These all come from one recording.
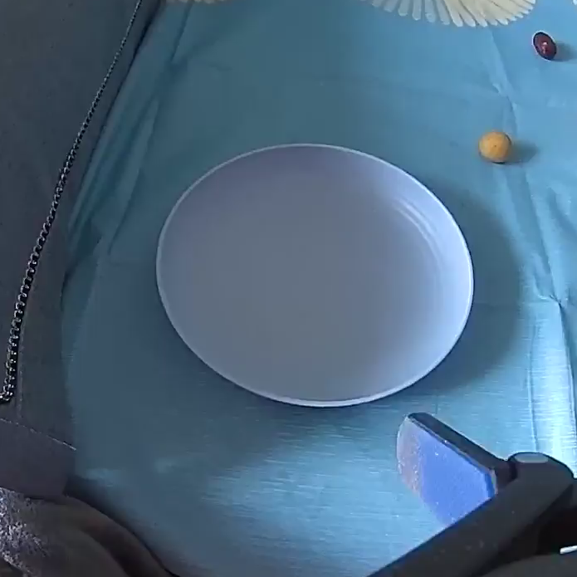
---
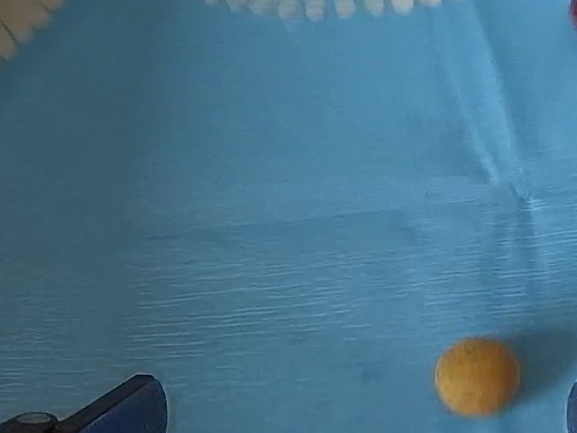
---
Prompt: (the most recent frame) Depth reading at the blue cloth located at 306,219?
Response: approximately 232 mm

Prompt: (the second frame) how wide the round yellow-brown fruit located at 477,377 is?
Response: approximately 27 mm

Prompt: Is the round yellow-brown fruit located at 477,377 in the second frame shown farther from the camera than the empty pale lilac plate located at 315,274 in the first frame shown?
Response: no

